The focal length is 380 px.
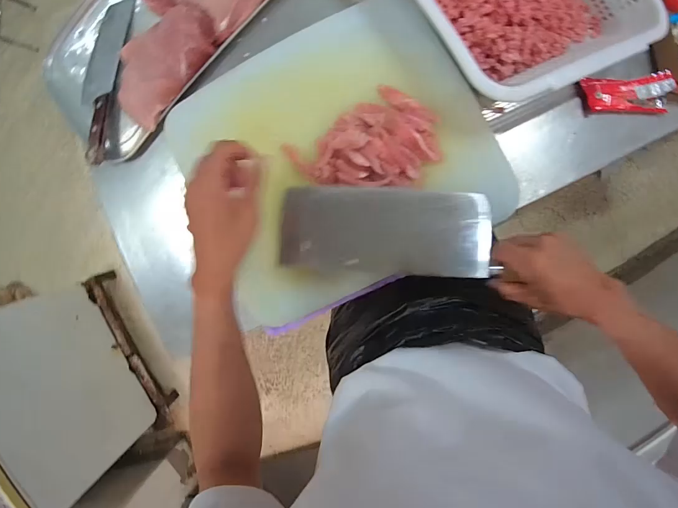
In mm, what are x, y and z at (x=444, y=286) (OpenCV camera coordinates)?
(169, 52, 594)

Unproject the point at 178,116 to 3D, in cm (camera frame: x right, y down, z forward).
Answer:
(-23.7, -20.3, 50.0)

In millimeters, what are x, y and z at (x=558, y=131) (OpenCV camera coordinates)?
(310, -174, 454)

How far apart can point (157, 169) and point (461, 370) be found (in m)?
0.52

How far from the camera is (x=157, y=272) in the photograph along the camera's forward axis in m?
0.57

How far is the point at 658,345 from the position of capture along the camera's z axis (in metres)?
0.27

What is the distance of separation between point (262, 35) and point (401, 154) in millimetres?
282

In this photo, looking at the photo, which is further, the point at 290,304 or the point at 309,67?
the point at 290,304

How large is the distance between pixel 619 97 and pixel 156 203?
2.405 ft

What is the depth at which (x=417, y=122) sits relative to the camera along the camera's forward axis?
1.415 feet

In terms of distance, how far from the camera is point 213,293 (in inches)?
13.70

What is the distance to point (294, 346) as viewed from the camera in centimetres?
151.2

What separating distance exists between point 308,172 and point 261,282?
0.16m

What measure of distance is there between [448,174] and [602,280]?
0.23 m

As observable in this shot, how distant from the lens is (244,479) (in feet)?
1.23

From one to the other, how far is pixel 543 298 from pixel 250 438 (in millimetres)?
344

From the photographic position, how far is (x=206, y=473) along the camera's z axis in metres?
0.36

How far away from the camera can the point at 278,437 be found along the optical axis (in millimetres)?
1589

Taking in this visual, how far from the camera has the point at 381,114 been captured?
0.44m
